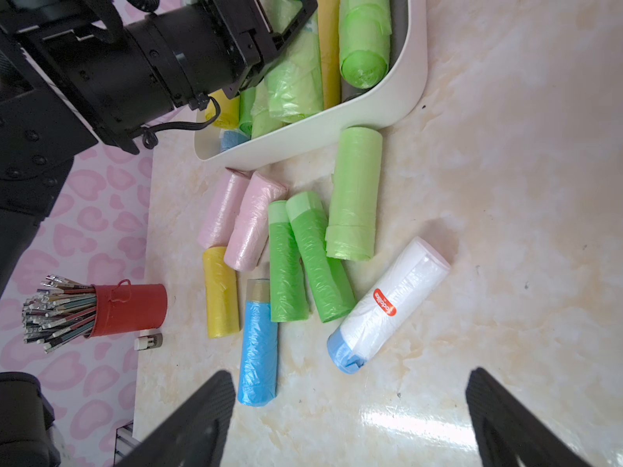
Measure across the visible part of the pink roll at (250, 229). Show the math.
Real size ≈ 13.2 cm
Edge pixels: (234, 269), (270, 180)
Apparent size = √((270 − 234)² + (269 − 180)²) = 96 px
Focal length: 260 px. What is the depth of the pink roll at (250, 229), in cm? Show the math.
Distance = focal length × real size / apparent size = 260 × 13.2 / 96 = 35.8 cm
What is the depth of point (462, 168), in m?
0.263
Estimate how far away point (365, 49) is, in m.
0.241
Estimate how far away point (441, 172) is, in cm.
27.4
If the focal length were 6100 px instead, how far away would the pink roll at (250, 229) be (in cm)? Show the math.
Distance = focal length × real size / apparent size = 6100 × 13.2 / 96 = 838.8 cm
